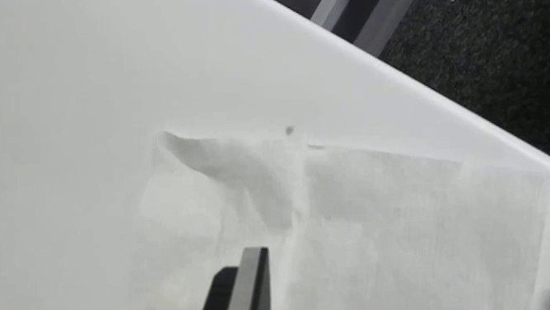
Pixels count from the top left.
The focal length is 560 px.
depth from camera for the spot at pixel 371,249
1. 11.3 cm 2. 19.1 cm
2.

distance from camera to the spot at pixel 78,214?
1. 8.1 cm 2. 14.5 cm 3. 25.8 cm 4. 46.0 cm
3.

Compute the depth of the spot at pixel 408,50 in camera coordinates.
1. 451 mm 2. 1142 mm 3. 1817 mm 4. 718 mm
2.

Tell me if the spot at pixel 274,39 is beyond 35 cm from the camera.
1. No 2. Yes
1.

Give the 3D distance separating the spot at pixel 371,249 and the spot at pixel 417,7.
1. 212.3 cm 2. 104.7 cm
2.

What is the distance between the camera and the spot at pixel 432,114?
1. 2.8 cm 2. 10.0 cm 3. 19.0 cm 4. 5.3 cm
3.

